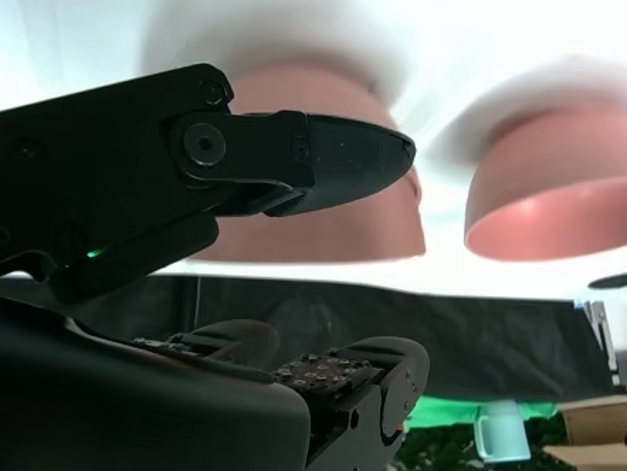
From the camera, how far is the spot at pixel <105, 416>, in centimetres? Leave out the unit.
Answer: 6.3
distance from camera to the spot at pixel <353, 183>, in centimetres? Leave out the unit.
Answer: 11.6
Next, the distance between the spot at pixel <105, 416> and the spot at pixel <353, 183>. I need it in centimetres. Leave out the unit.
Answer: 6.9
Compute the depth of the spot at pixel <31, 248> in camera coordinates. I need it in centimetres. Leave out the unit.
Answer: 7.4
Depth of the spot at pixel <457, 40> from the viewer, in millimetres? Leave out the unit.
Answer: 244
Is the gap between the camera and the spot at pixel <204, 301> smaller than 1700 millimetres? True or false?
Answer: true
